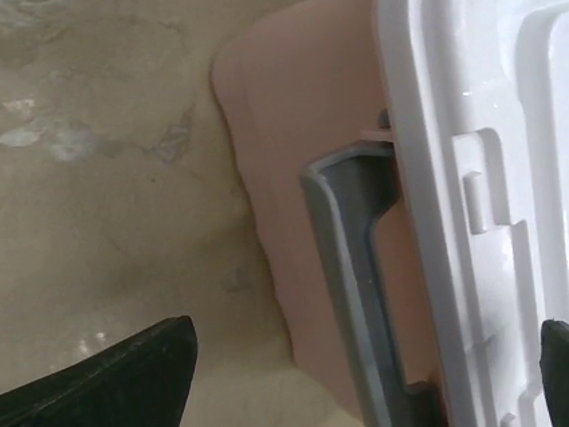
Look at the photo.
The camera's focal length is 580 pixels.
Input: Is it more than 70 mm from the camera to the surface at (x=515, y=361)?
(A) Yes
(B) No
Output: (A)
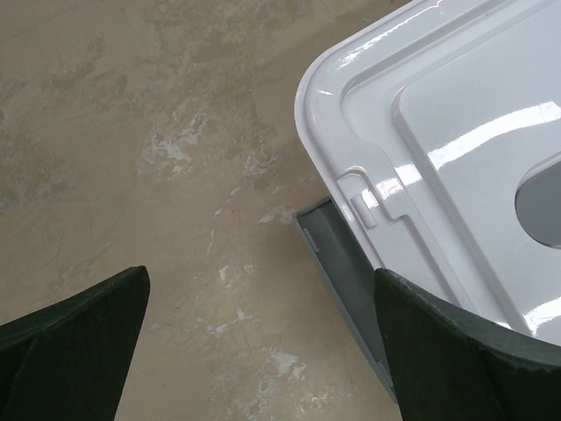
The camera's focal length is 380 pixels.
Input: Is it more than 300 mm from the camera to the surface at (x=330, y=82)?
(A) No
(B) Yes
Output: (A)
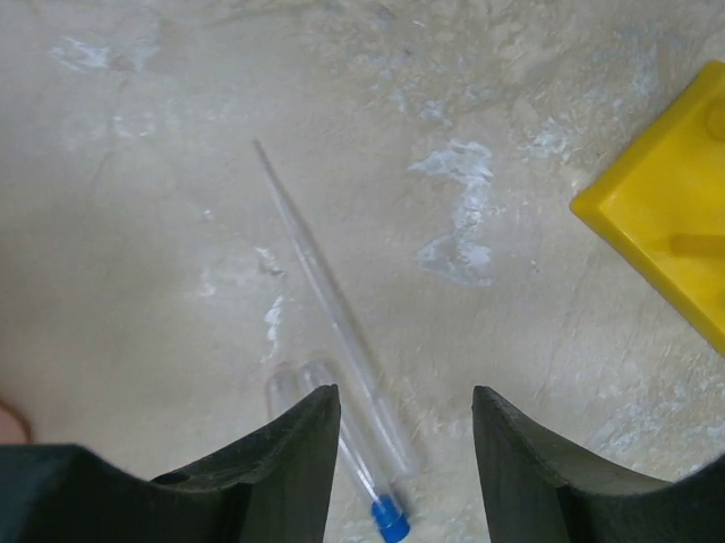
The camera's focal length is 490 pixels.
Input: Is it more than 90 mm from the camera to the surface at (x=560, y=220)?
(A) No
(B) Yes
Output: (B)
